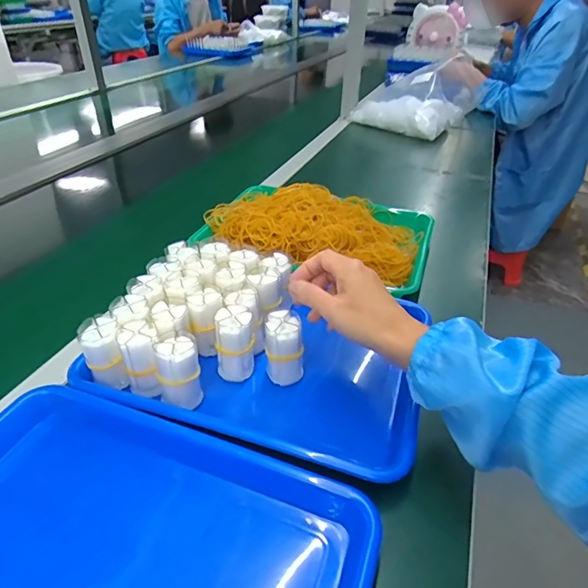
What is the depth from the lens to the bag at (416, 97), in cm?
128.8
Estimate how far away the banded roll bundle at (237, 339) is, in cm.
45.3
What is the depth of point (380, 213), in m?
0.65
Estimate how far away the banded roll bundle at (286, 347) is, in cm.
44.6
